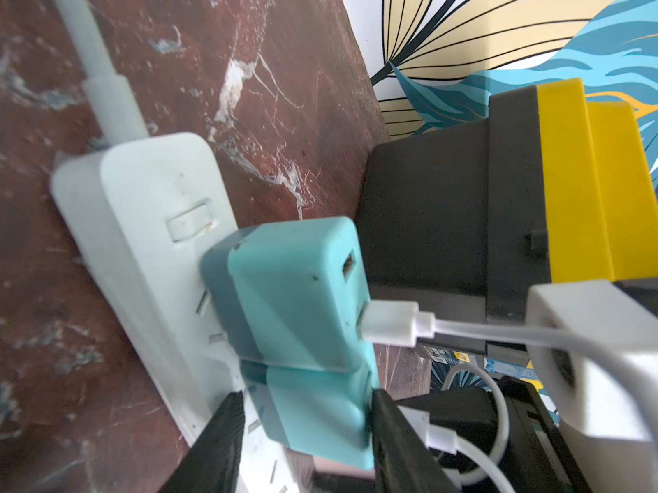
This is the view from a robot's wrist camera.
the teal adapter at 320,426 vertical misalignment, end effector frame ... 0.3 centimeters down
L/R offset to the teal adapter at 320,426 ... 0.5 centimeters right
